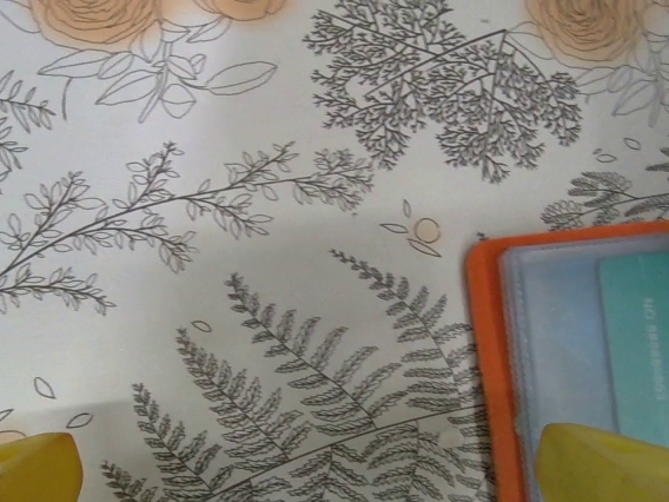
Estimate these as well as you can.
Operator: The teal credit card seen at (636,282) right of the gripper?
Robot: yes
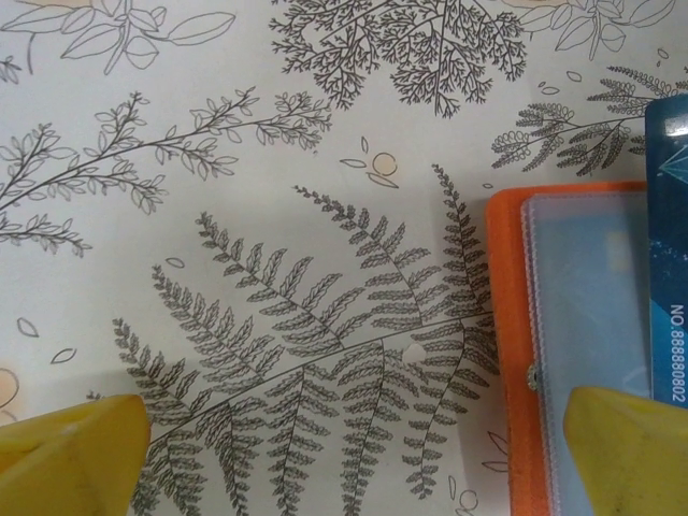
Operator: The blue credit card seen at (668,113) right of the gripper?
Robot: yes
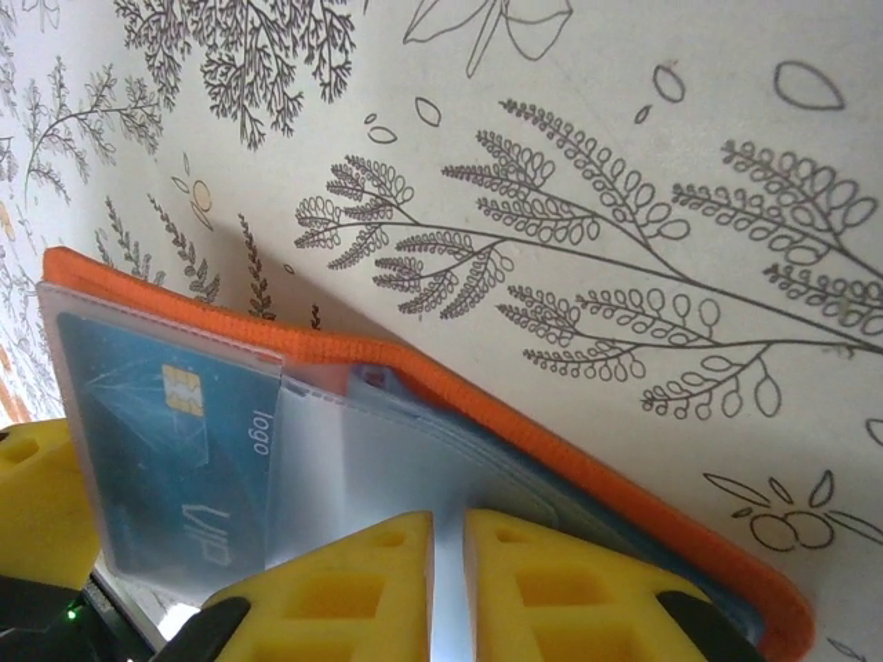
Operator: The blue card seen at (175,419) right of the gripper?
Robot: no
